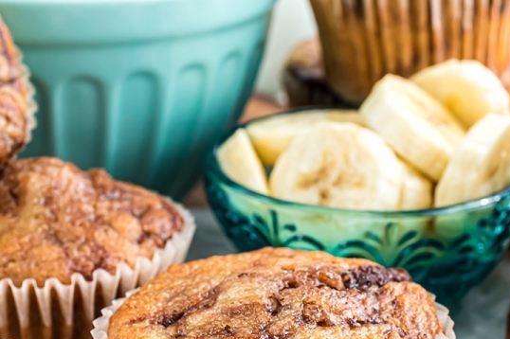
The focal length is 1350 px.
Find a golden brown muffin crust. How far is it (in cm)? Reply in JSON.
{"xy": [277, 329], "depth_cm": 28.7}
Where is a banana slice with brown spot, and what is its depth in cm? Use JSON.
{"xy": [339, 169], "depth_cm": 35.1}
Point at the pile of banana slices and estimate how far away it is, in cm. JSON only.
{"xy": [388, 145], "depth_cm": 35.7}
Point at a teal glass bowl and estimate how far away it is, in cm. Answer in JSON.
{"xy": [382, 235], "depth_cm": 34.1}
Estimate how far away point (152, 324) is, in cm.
29.5
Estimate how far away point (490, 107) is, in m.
0.364
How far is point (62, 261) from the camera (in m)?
0.319
